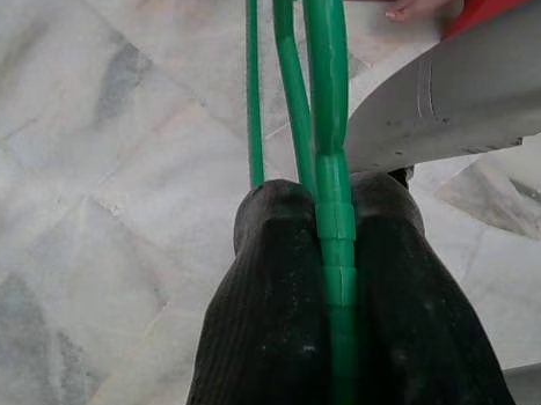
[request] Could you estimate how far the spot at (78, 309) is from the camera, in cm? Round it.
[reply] It's roughly 83 cm from the lens.
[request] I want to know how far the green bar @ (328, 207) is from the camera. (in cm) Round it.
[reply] Around 7 cm.
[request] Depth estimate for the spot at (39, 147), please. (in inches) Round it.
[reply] 35 in or so.
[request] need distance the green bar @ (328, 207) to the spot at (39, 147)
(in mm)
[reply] I get 942 mm.
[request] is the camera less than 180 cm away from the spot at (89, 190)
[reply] yes
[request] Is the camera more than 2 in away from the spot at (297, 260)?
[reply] yes
